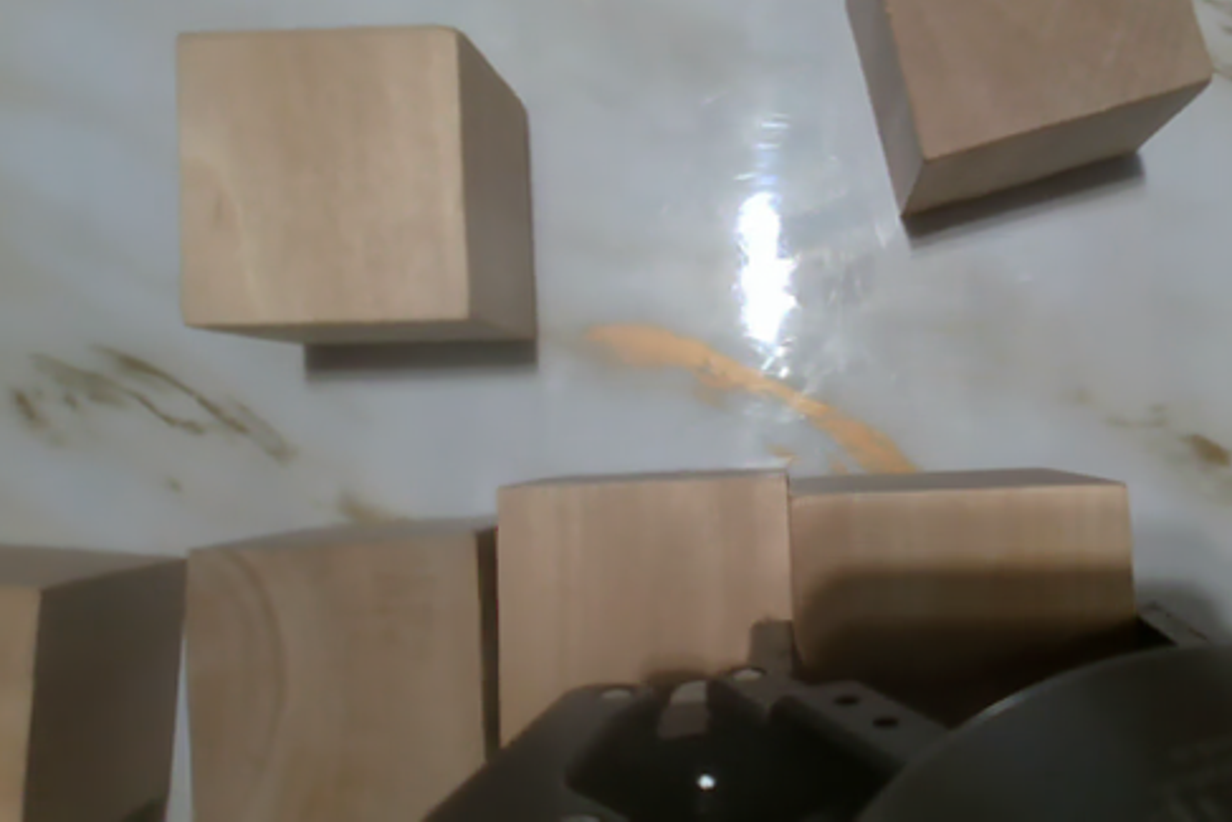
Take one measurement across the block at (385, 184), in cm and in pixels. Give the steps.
Real size ≈ 7.5 cm
Edge pixels: (182, 190), (526, 180)
Size in pixels = √((526 - 182)² + (190 - 180)²) = 344 px
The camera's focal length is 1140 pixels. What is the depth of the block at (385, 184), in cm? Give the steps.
Depth = focal length × real size / size in pixels = 1140 × 7.5 / 344 = 24.9 cm
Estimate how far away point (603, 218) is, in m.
0.29
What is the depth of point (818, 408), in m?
0.28
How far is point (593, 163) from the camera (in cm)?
29.0
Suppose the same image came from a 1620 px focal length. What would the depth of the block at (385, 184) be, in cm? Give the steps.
Depth = focal length × real size / size in pixels = 1620 × 7.5 / 344 = 35.3 cm
